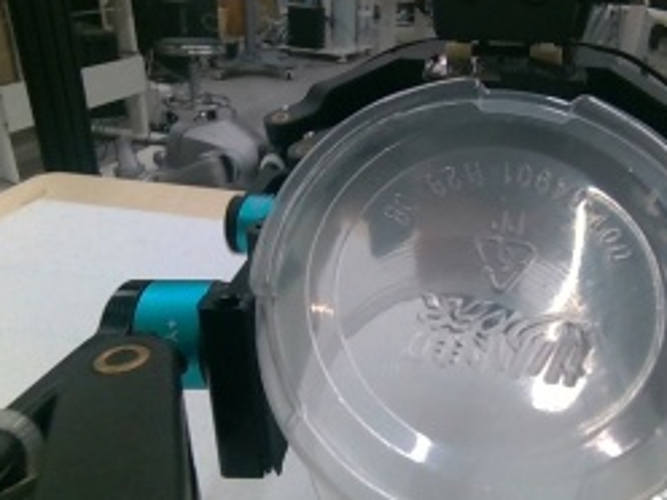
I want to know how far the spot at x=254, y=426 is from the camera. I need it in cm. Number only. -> 8.9
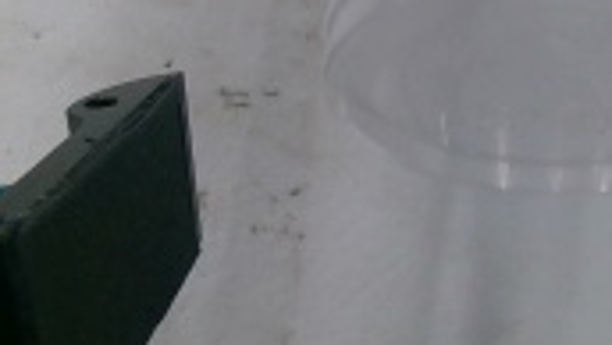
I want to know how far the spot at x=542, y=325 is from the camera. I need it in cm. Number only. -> 18.7
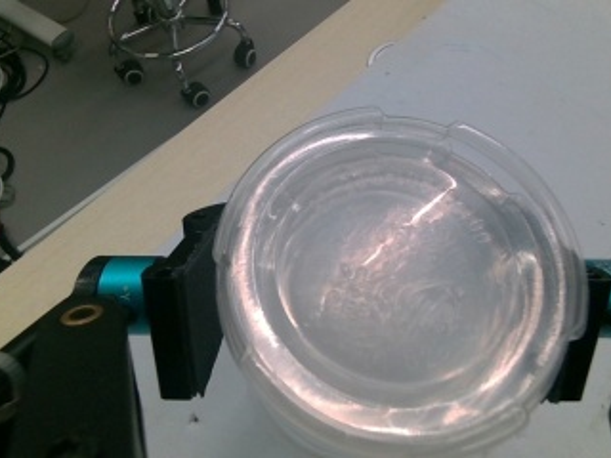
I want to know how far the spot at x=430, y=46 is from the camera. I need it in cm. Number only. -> 31.1
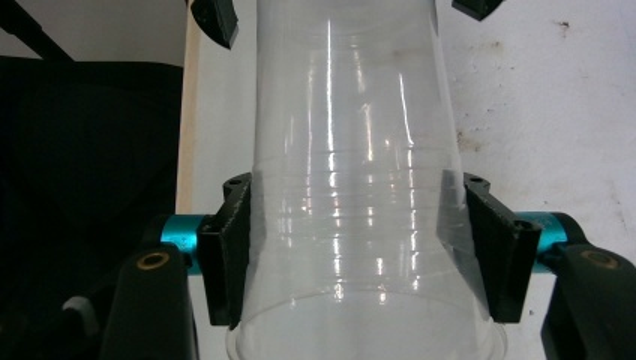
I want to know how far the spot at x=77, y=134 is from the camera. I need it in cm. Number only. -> 36.6
